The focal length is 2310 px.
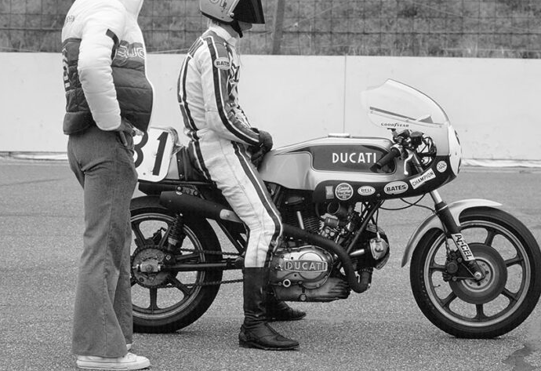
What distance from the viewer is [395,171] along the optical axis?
1155cm

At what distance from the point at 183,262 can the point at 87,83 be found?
215 cm

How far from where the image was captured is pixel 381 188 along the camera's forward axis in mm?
11461

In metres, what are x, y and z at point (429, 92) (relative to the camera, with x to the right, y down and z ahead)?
(1.78, -1.05, 25.85)

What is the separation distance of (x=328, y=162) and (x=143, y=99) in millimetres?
1400

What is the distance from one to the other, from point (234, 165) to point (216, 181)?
5.7 inches

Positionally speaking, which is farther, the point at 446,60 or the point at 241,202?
the point at 446,60

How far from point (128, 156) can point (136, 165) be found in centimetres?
82

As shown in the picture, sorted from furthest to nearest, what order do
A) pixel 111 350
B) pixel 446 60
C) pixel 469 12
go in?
1. pixel 469 12
2. pixel 446 60
3. pixel 111 350

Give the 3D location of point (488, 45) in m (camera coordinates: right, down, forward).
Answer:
(3.15, -2.03, 33.30)

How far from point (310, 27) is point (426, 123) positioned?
1963cm

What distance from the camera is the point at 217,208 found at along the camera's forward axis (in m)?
11.6

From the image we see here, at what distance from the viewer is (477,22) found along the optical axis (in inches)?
1390

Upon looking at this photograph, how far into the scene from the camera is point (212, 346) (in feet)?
37.8

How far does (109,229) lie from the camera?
1045 centimetres

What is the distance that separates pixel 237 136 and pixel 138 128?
0.80 meters

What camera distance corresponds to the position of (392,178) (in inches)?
452

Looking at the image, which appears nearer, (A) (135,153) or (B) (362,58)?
(A) (135,153)

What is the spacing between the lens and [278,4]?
27.8 m

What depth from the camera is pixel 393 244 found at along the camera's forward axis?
17003mm

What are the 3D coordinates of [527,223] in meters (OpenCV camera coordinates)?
(2.07, 0.30, 18.63)

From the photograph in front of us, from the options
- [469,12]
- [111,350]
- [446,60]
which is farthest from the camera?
[469,12]

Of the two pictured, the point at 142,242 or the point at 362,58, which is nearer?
the point at 142,242
